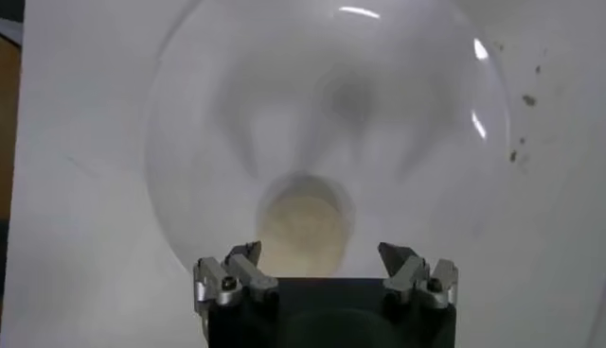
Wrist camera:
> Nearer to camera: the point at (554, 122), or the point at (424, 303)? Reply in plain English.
Closer: the point at (424, 303)
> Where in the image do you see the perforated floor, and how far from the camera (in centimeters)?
There isn't a perforated floor in this view.
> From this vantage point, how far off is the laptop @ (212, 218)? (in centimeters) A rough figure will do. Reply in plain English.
The camera can't see the laptop from here.
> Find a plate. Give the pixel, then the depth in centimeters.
(218, 123), 28 centimeters
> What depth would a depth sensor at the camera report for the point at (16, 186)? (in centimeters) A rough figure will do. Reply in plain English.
Approximately 27 centimeters.
